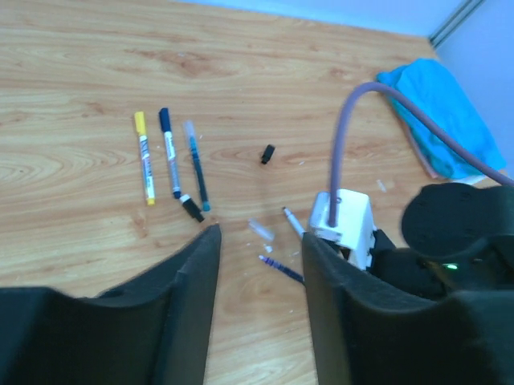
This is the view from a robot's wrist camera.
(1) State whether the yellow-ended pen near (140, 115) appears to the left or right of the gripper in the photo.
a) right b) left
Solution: b
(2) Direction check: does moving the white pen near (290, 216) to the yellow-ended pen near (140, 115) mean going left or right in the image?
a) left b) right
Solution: a
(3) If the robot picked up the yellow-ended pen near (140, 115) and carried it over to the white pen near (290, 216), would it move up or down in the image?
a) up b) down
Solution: b
